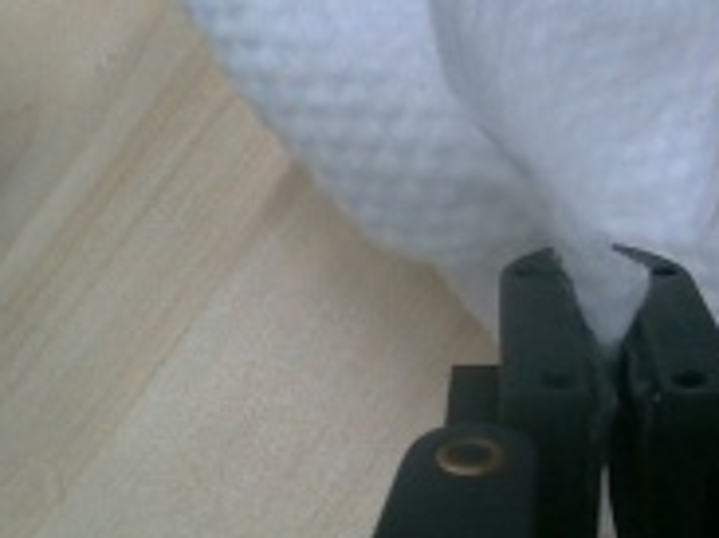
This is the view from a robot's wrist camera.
1. Give the 3D distance separating point (351, 433) and the wipe seen at (540, 33). In centimetres, please.
7.1
2. As seen in the photo, which lies farther from the camera: point (53, 375) or the wipe seen at (540, 33)?
point (53, 375)
3. Measure how far point (84, 276) and point (308, 520) are from each other. In centimetres, please.
5.5
4. From the camera, how far is point (351, 433)? In centimetres, please.
13.7
